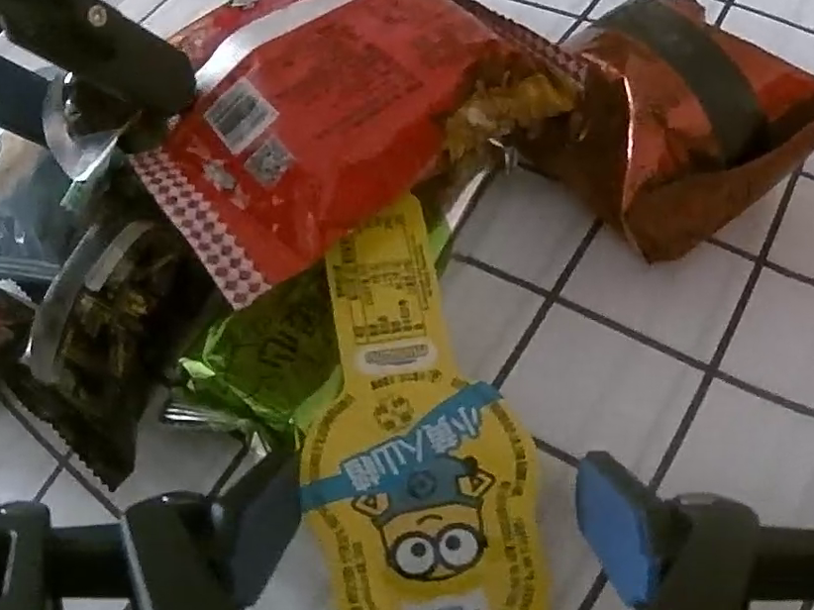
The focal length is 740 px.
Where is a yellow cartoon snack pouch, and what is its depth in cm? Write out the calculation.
Pixel: (417, 470)
Endpoints: (305, 442), (520, 426)
Size in pixels = sqrt((520 - 305)**2 + (442 - 426)**2) = 216 px
Physical size ~ 4.7 cm
Depth = focal length * physical size / size in pixels = 740 * 4.7 / 216 = 16.1 cm
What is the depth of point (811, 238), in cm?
19.3
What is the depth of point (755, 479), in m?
0.161
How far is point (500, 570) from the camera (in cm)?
14.8
